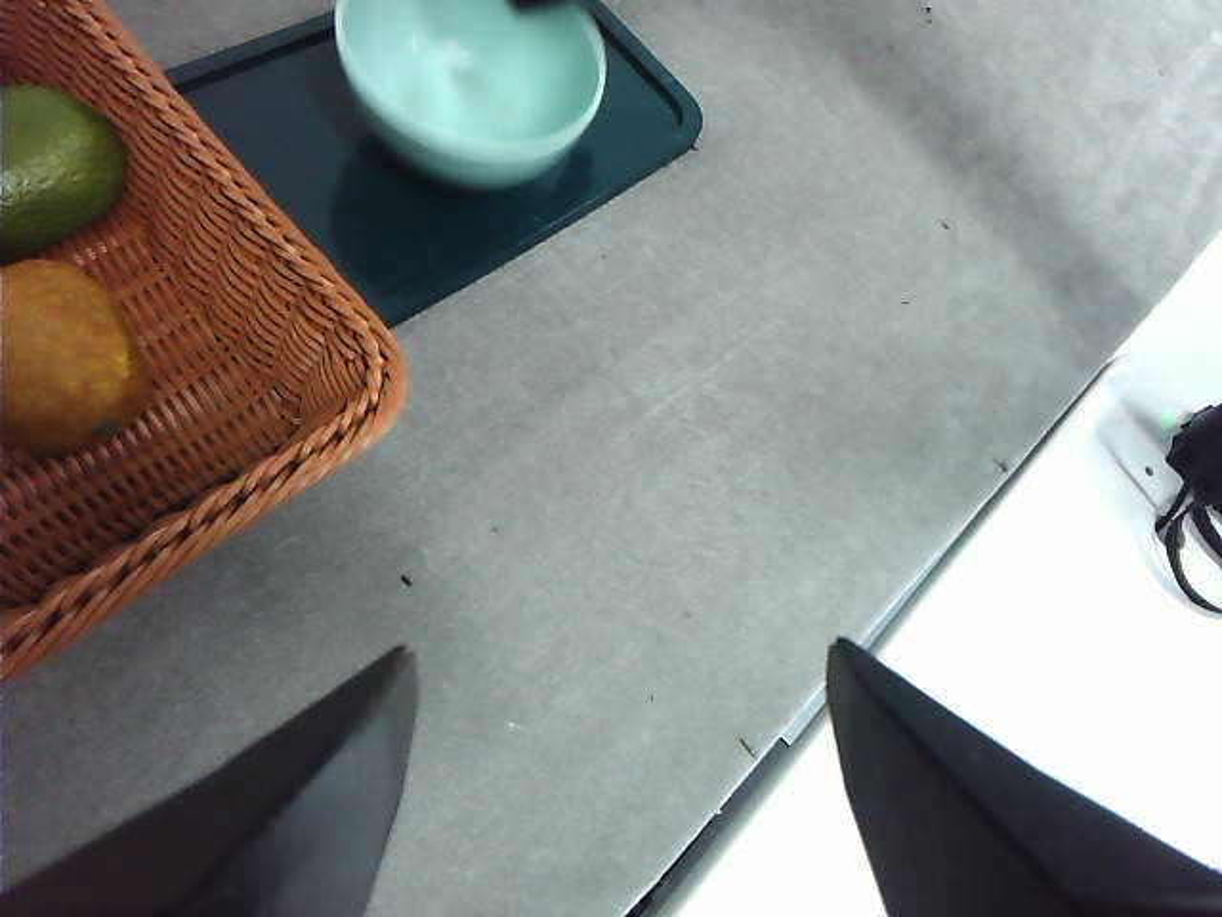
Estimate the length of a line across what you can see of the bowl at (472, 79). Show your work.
True size ≈ 11.5 cm
Edge pixels: (356, 95), (602, 95)
Apparent size = 602 - 356 = 246 px
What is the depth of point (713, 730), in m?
0.367
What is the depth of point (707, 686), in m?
0.374
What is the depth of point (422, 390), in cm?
39.0
